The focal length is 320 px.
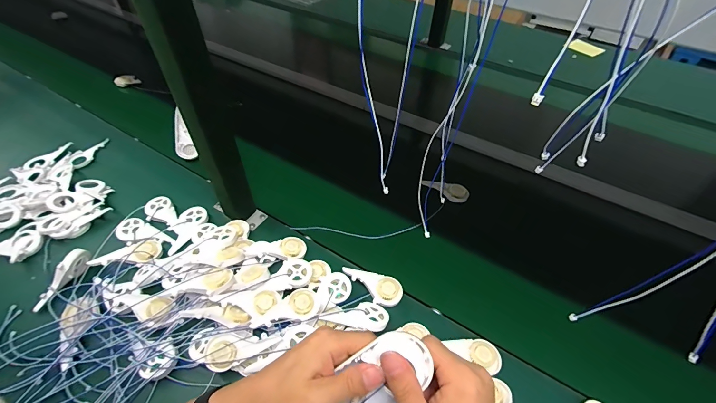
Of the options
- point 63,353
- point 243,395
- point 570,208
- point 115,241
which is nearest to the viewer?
point 243,395

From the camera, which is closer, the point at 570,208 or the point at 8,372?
the point at 8,372

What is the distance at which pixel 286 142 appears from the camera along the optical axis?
0.685m

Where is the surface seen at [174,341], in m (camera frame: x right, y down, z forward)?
(-0.237, 0.180, 0.419)

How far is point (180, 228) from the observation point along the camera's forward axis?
54.9 cm

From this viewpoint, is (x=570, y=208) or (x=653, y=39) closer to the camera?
(x=653, y=39)

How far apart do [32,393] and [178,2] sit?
481 millimetres

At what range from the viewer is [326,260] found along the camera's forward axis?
517mm

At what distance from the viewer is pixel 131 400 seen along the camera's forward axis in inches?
15.33

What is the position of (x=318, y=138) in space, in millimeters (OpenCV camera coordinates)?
(-88, -142, 733)

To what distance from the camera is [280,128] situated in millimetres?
663

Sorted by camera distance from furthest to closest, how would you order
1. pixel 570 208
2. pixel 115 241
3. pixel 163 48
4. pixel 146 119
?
pixel 146 119, pixel 570 208, pixel 115 241, pixel 163 48

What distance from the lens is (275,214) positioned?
0.614 m

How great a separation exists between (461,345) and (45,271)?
0.627 metres

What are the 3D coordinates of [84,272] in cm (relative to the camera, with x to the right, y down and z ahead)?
(-40.4, 10.4, 48.1)

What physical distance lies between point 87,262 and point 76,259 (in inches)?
0.56

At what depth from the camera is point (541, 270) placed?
2.581 feet

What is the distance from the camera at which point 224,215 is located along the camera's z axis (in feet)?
1.930

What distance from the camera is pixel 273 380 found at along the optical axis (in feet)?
0.846

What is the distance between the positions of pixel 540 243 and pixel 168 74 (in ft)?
2.719

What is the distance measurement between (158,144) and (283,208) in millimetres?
546

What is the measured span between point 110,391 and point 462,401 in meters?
0.403

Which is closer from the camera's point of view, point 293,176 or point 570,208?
point 293,176
